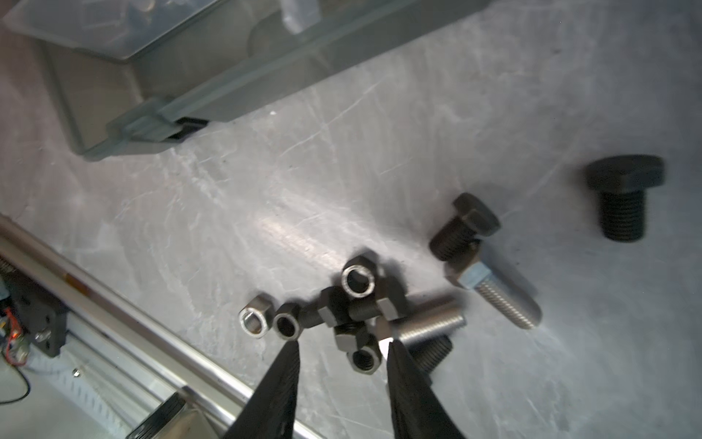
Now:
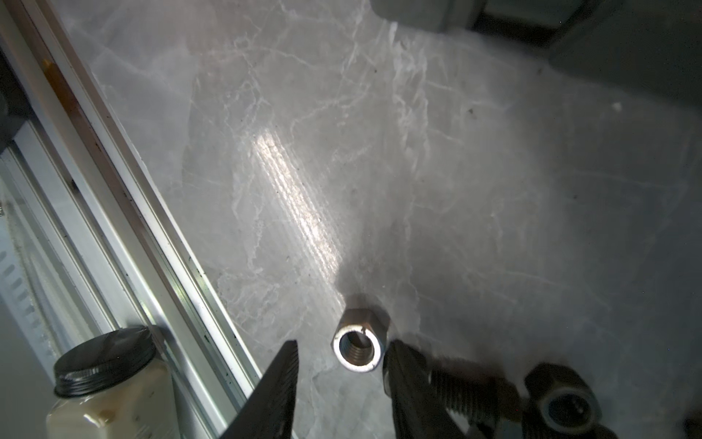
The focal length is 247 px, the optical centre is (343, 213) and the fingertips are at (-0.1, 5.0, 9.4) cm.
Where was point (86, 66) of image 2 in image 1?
[77, 264]
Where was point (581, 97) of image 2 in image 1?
[257, 120]
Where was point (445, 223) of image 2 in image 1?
[253, 222]
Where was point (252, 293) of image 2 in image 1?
[205, 330]
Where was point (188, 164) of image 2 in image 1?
[139, 281]
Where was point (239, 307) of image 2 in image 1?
[205, 344]
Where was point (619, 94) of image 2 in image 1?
[269, 107]
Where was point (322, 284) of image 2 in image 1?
[229, 298]
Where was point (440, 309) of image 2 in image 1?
[285, 270]
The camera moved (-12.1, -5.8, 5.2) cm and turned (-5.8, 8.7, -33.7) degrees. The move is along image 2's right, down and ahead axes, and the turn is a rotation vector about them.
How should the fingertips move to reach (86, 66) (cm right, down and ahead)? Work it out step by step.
Match in image 1: (77, 264)
Lens distortion: small
Without the rotation = (77, 264) rotated by (5.8, -8.7, 33.7) degrees = (4, 44)
Shift in x = 4 - 86 = -82 px
Pixels from centre = 4 - 343 = -339 px
Depth = (focal length · move right - pixels from centre · move ahead) / shift = (247 · (-12.1) - (-339) · 5.2) / (-82) = (-2988.7 - (-1762.8)) / (-82) = -1225.9 / (-82) = 15.0 cm
Right of the camera ≈ -15.7 cm
Down from the camera ≈ -8.4 cm
Offset = (right, down, depth) - fingertips = (-15.7, -8.4, 15.0) - (-0.1, 5.0, 9.4) = (-15.6, -13.4, 5.6) cm
Between the fingers? no
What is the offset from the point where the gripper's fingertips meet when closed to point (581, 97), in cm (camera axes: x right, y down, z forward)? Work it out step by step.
Match in image 1: (257, 120)
Lens distortion: small
Without the rotation = (257, 120) rotated by (5.8, -8.7, 33.7) degrees = (291, 38)
Shift in x = 291 - 581 = -290 px
Pixels from centre = 291 - 343 = -52 px
Depth = (focal length · move right - pixels from centre · move ahead) / shift = (247 · (-12.1) - (-52) · 5.2) / (-290) = (-2988.7 - (-270.4)) / (-290) = -2718.3 / (-290) = 9.4 cm
Right of the camera ≈ 9.1 cm
Down from the camera ≈ -4.1 cm
Offset = (right, down, depth) - fingertips = (9.1, -4.1, 9.4) - (-0.1, 5.0, 9.4) = (9.2, -9.1, 0.0) cm
Between the fingers? no
